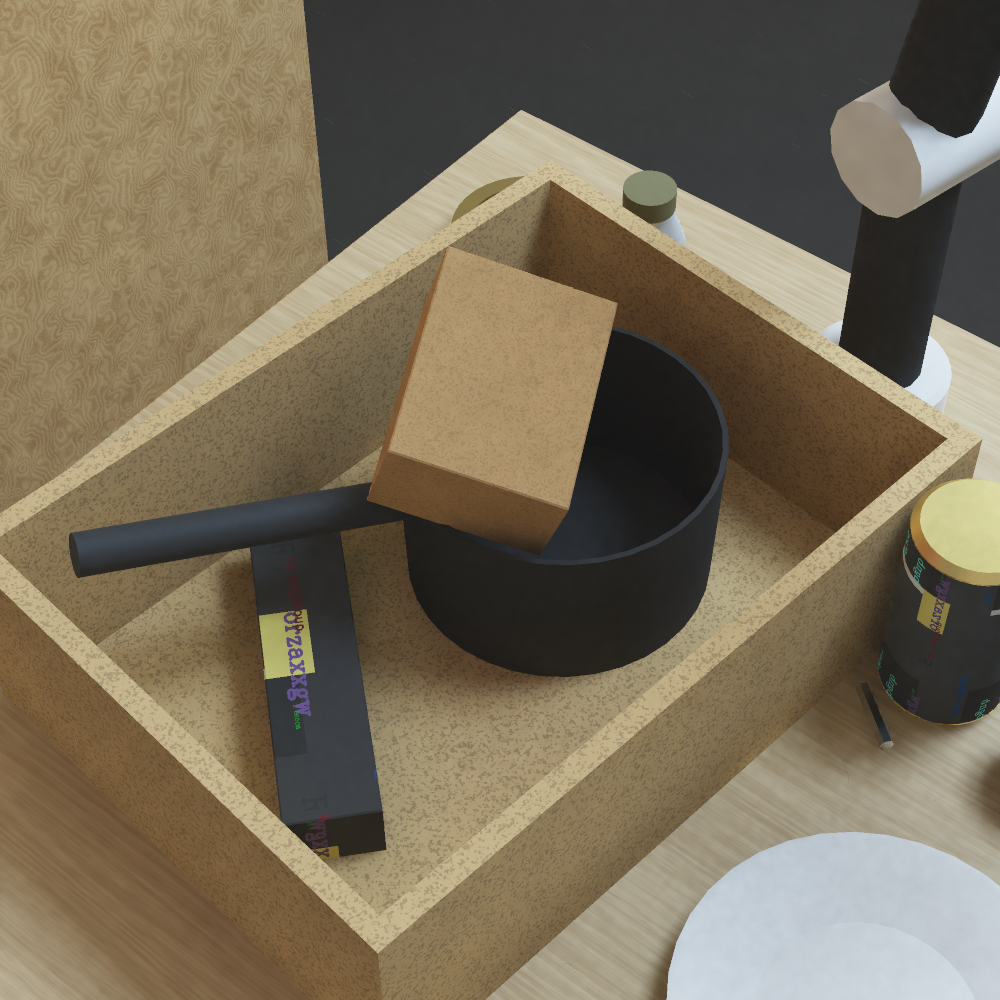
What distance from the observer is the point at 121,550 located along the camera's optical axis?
3.085 feet

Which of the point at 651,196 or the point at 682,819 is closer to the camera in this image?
the point at 682,819

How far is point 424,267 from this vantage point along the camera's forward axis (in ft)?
3.528

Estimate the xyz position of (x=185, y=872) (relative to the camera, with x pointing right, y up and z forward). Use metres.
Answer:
(-0.151, -0.179, 0.961)

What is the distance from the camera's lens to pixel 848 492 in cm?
106.9

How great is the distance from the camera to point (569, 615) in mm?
994

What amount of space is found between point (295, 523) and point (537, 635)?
136 millimetres

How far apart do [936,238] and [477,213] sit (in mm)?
247

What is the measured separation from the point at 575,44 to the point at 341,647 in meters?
1.743

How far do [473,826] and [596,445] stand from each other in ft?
0.843

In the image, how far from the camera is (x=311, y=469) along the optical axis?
1105 millimetres

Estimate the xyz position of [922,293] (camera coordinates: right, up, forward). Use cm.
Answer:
(22.6, 11.0, 107.0)

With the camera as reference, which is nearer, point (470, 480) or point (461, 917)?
point (461, 917)

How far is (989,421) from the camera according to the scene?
45.53 inches

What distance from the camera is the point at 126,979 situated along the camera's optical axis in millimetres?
928

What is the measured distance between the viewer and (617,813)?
910mm

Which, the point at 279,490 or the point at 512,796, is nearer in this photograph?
the point at 512,796
